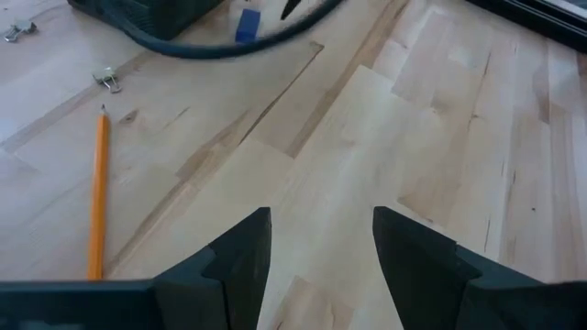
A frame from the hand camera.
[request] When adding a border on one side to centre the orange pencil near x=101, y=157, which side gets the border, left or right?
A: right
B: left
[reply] B
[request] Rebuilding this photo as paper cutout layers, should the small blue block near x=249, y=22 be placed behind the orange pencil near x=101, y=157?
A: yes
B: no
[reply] A
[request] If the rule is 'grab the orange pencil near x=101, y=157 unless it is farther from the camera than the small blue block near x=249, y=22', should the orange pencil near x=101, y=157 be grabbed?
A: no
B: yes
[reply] B
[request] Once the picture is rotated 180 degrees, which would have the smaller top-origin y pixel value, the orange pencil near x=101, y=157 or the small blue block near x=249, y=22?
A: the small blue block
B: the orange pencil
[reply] B
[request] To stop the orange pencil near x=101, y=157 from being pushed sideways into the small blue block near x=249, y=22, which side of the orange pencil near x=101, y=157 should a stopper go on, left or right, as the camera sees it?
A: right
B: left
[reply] A
